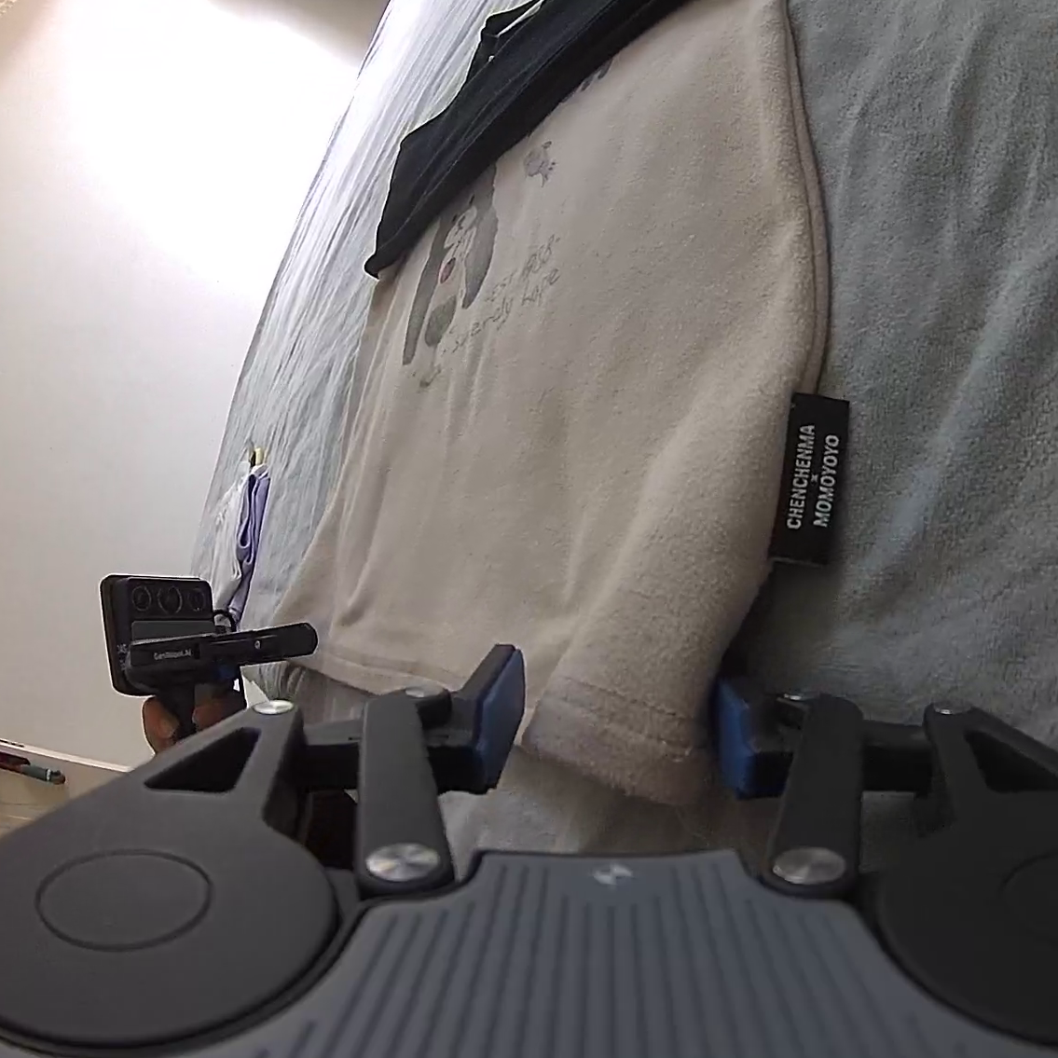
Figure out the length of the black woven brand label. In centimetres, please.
3.4 centimeters
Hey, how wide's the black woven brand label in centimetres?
1.1 centimeters
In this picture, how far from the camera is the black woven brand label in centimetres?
13.2 centimeters
